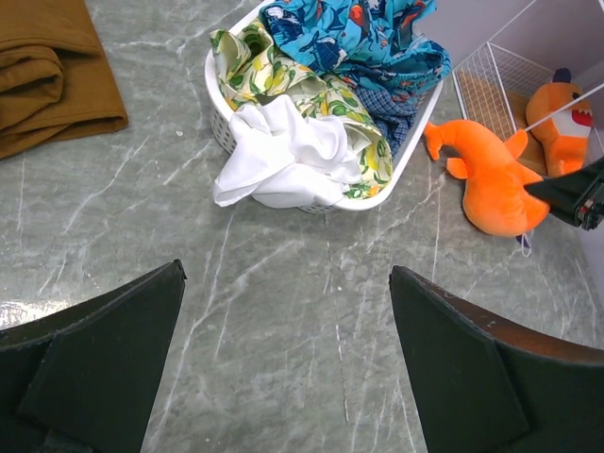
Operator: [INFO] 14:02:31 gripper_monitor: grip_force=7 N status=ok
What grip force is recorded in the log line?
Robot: 7 N
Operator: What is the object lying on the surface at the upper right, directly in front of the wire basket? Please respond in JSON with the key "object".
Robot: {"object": "orange plush toy"}
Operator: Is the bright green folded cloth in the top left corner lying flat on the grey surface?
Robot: The folded cloth in the top left corner is brown rather than bright green, and it is lying on the grey surface.
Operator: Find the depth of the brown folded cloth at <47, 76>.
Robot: 12.5 inches.
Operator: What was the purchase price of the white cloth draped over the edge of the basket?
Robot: The purchase price of the white cloth cannot be determined from the photo.
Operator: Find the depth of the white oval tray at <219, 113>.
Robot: 13.7 inches or so.
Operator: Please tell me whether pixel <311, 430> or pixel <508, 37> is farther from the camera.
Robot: Pixel <508, 37> is further.
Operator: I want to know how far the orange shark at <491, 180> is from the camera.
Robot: 21.5 inches or so.
